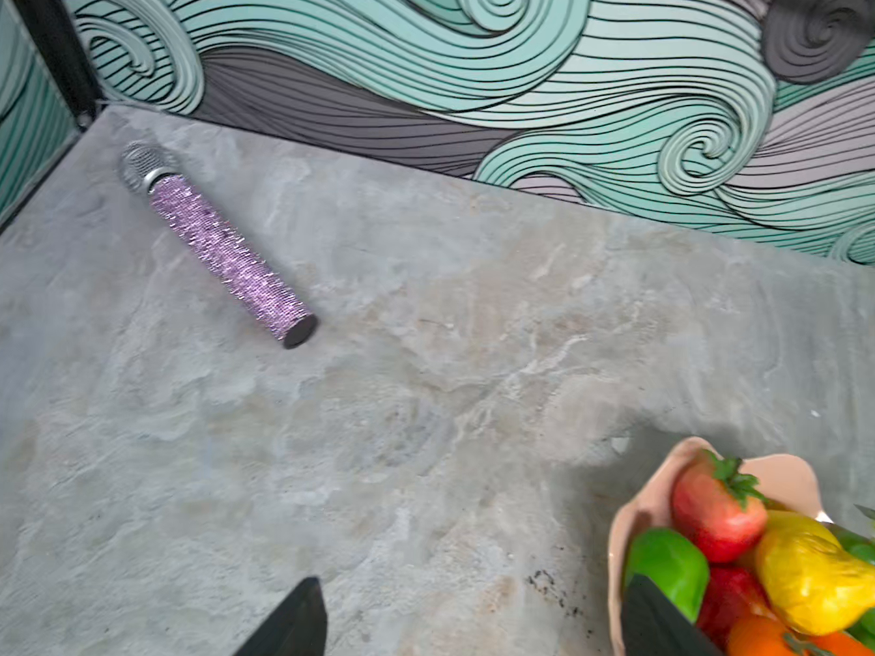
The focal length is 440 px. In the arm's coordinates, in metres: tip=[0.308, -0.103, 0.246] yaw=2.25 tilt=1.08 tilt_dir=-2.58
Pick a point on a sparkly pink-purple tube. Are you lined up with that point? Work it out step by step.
Sparkly pink-purple tube: at (229, 255)
Where the gripper would land if lowered straight down: (388, 643)
Offset right in the picture: about -0.162 m
Offset up in the picture: about 0.255 m
Picture right, in the arm's axes = (cos(yaw), sin(yaw)) = (cos(2.25), sin(2.25)) = (-0.628, 0.778)
Picture up, in the arm's axes = (-sin(yaw), cos(yaw)) = (-0.778, -0.628)
Move = offset right * picture right + offset up * picture up = -0.162 * (-0.628, 0.778) + 0.255 * (-0.778, -0.628) = (-0.097, -0.286) m
New position = tip + move = (0.308, -0.103) + (-0.097, -0.286) = (0.211, -0.389) m
Length of the move = sqrt((-0.097)^2 + (-0.286)^2) = 0.302 m
Lined up (within 0.02 m)? 0.302 >= 0.02, so no
